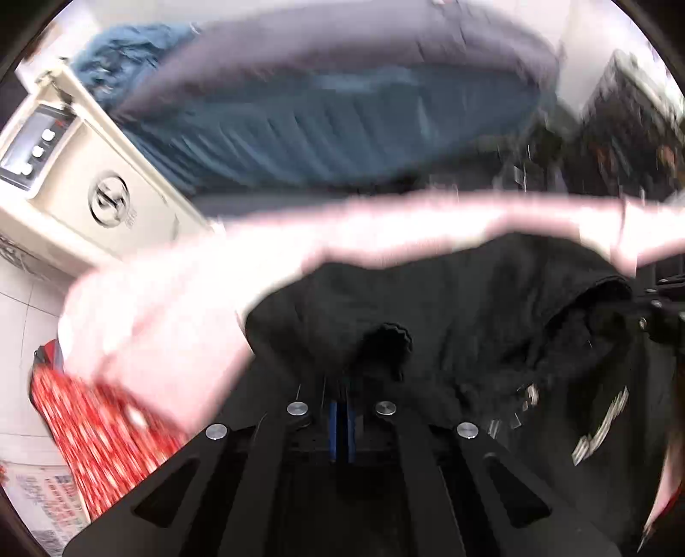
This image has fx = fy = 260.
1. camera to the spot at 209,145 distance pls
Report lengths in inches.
32.8 in
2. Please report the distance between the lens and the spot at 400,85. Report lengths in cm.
52.6 cm
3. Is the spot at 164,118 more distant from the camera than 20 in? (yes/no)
Yes
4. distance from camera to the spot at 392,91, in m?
0.551 m
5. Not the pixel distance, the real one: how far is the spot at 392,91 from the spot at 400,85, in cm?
3.1 cm
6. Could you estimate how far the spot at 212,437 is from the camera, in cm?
6.1 cm
